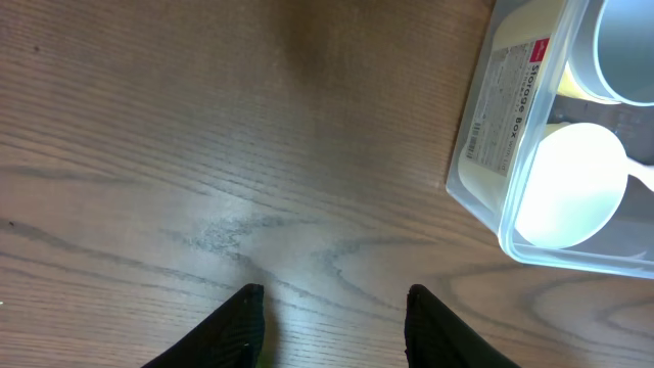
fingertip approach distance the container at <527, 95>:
5 in
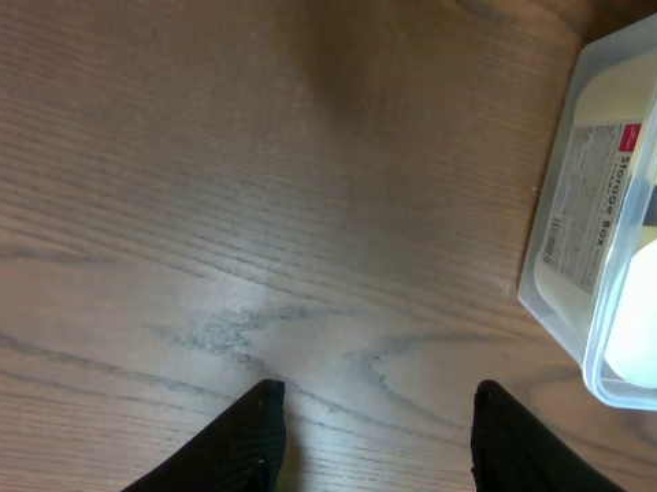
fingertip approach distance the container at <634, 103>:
5 in
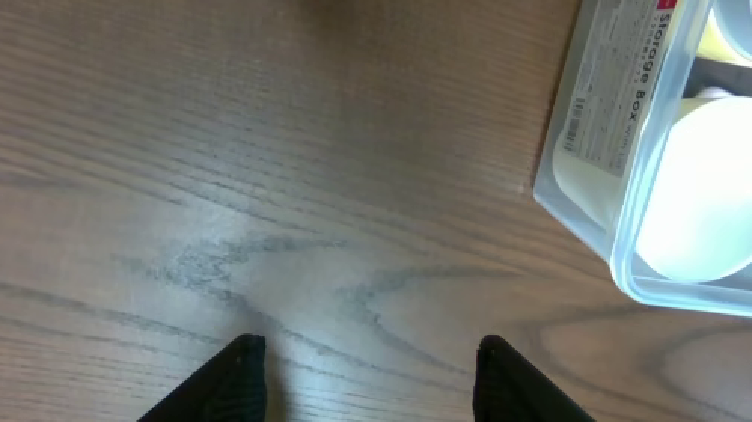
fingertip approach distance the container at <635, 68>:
5 in
